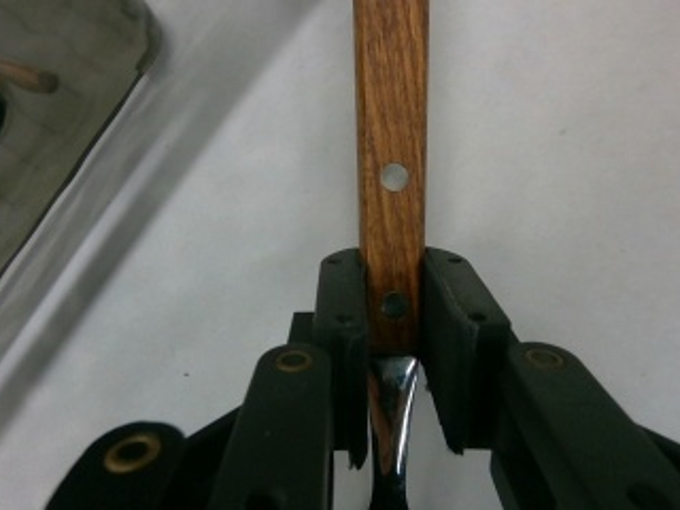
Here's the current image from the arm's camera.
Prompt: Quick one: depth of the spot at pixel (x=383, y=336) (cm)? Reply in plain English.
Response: Looking through the camera, the spot at pixel (x=383, y=336) is about 8.8 cm away.

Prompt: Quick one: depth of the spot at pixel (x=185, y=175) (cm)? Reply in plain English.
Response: Seen from the camera, the spot at pixel (x=185, y=175) lies at a depth of 12.1 cm.

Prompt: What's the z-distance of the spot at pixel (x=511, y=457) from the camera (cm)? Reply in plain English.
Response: The z-distance from the camera to the spot at pixel (x=511, y=457) is 6.6 cm.

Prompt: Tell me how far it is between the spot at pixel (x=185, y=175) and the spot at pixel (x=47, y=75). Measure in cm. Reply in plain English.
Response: Measured point to point, the spot at pixel (x=185, y=175) and the spot at pixel (x=47, y=75) are 3.7 cm apart.

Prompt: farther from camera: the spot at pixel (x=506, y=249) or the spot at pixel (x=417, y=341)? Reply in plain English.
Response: Of the spot at pixel (x=506, y=249) and the spot at pixel (x=417, y=341), the more remote from the camera is the spot at pixel (x=506, y=249).

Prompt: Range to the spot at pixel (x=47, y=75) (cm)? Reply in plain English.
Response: The image puts the spot at pixel (x=47, y=75) at a depth of 9.3 cm.

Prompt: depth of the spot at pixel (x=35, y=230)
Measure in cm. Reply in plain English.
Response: In camera coordinates, the spot at pixel (x=35, y=230) has a depth of 12.0 cm.

